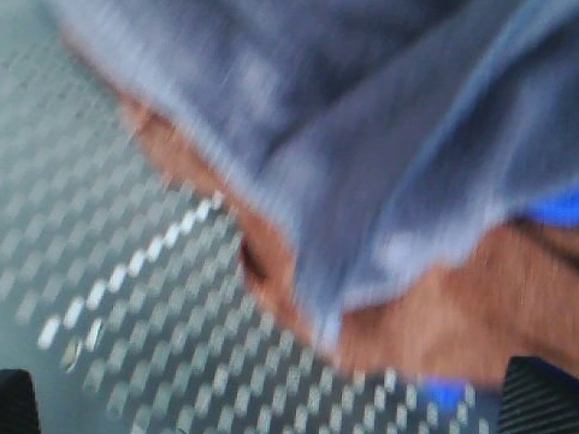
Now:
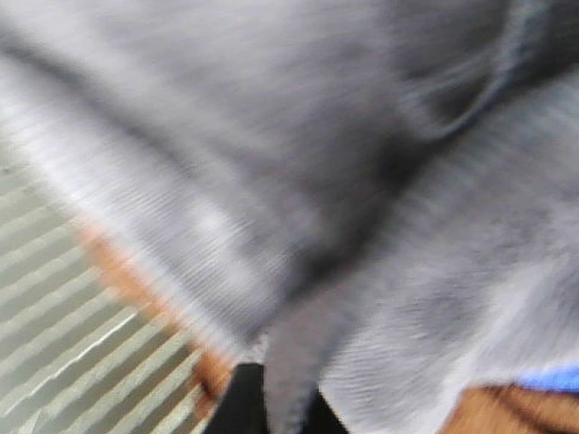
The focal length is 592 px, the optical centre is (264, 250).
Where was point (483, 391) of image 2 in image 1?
[514, 230]
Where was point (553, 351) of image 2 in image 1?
out of view
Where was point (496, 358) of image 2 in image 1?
[527, 179]
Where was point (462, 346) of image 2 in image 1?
[494, 168]
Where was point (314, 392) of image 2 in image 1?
on the gripper
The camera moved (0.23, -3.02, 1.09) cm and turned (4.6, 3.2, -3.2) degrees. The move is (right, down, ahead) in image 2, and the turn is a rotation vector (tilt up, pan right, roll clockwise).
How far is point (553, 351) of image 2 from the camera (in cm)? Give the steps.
In image 1: out of view, so can't triangulate
Depth by eye ≈ 14.8 cm
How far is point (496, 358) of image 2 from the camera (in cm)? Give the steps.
In image 1: (527, 179)
Lens distortion: small
Corrected for the turn = (527, 179) rotated by (-4.6, -3.2, 3.2) degrees = (489, 241)
Parallax in y = 241 - 358 = -117 px
Pixels from centre = 241 - 250 = -9 px
Depth = (focal length * move down - pixels from centre * move ahead) / parallax = (592 * (-3.02) - (-9) * 1.09) / (-117) = (-1787.84 - (-9.81)) / (-117) = -1778.03 / (-117) = 15.2 cm
